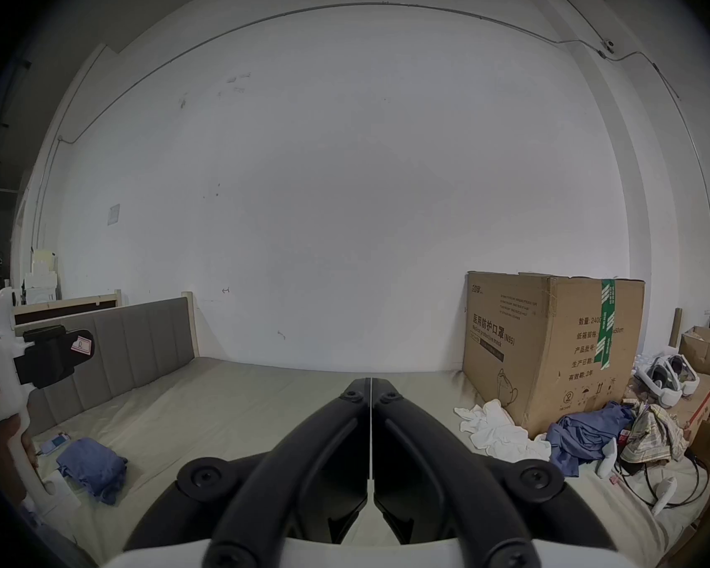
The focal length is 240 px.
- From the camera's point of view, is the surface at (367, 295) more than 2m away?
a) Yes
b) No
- b
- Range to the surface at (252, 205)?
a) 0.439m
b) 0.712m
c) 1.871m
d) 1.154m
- d
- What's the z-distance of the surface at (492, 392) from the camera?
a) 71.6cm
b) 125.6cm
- a
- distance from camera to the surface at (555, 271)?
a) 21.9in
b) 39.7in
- b
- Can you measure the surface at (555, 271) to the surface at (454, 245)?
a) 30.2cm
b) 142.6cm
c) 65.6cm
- c
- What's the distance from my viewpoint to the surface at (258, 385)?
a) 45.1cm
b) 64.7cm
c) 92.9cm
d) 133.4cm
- c
